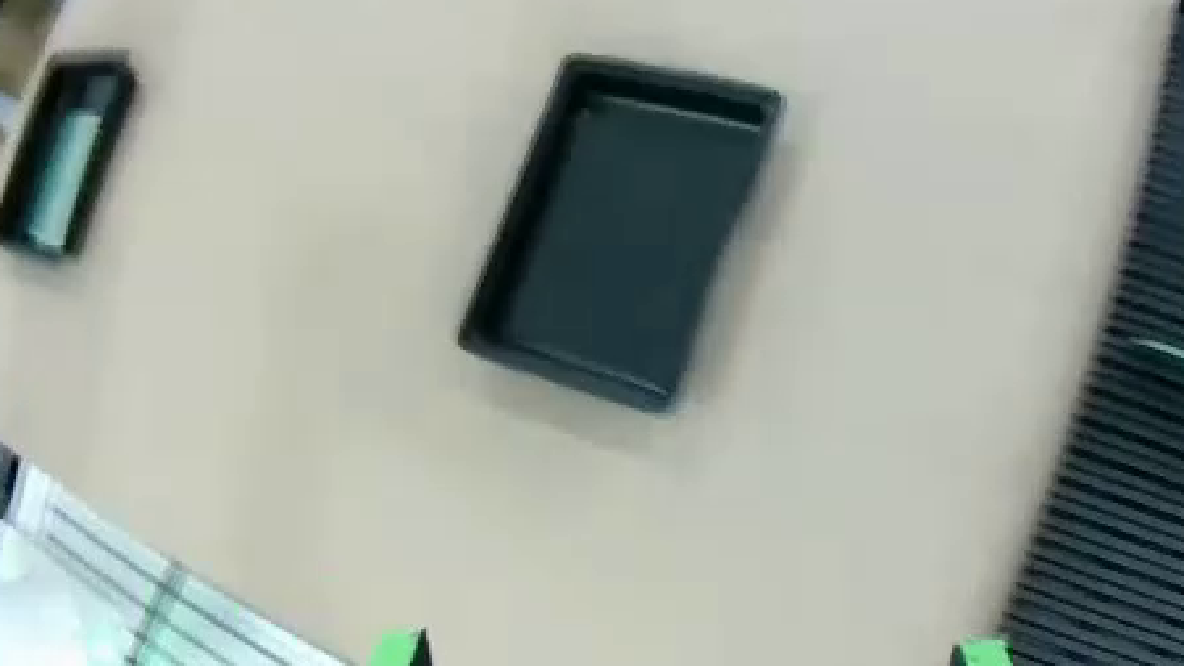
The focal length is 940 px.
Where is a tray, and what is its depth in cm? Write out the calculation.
Location: (643, 159)
Edge pixels: (560, 382), (676, 72)
Apparent size = sqrt((676 - 560)^2 + (382 - 72)^2) = 331 px
Real size ≈ 18.9 cm
Depth = focal length * real size / apparent size = 940 * 18.9 / 331 = 53.7 cm
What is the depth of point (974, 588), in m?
0.462
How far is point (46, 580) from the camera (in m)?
0.783
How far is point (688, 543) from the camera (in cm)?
50.6
